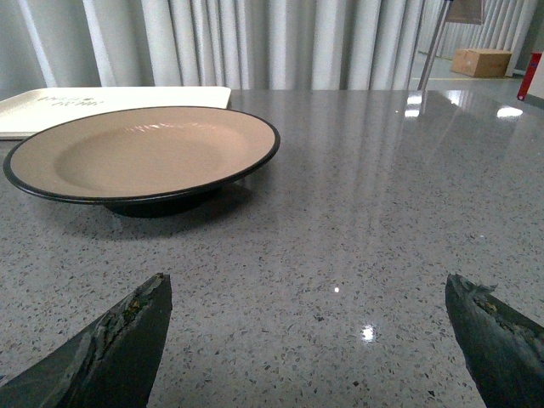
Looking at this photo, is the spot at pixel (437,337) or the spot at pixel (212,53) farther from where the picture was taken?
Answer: the spot at pixel (212,53)
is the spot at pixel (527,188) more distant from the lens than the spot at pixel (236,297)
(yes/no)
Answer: yes
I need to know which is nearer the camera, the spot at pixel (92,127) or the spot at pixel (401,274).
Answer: the spot at pixel (401,274)
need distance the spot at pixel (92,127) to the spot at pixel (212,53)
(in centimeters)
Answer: roughly 40.7 cm
